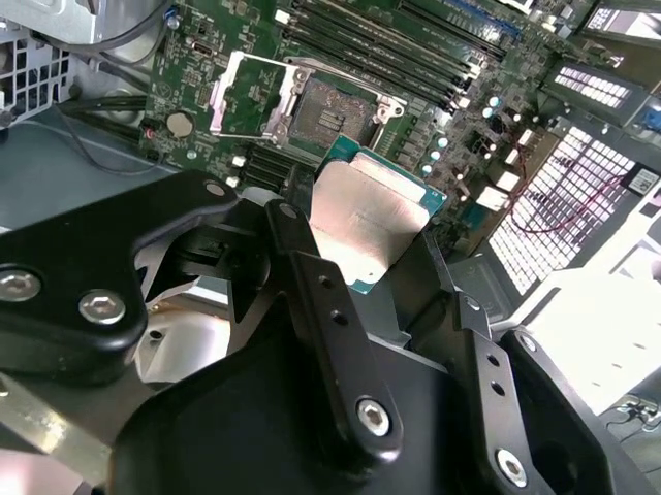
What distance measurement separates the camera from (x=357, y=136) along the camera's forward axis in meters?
0.34

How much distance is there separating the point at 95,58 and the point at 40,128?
2.84 inches

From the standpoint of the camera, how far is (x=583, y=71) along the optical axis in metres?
0.28

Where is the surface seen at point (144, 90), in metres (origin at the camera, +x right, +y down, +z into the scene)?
(-0.153, -0.129, 0.336)

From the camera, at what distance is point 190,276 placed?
0.11 m

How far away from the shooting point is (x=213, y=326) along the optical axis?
1.518 ft

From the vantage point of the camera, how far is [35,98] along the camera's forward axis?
0.29m

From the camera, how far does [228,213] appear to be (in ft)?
0.34

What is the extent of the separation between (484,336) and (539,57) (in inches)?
11.60

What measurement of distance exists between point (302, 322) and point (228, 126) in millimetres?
296

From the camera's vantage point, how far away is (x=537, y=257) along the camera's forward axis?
0.29 m

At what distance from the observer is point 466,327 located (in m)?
0.10

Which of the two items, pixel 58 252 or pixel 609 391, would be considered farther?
pixel 609 391

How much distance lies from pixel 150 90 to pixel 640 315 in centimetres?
58.2

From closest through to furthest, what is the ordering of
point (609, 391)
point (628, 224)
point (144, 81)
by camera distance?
point (628, 224) < point (144, 81) < point (609, 391)

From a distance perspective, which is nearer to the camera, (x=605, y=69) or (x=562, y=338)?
(x=605, y=69)

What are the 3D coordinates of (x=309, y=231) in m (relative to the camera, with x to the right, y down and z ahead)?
(-0.005, -0.004, 0.106)

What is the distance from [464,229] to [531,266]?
0.10 meters

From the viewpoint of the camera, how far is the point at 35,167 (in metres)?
0.28

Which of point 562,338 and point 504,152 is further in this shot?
point 562,338

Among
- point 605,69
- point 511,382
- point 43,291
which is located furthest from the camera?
point 605,69

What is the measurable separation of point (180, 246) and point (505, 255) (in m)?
0.29

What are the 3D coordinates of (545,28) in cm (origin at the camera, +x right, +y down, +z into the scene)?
(12.8, -12.8, 23.8)
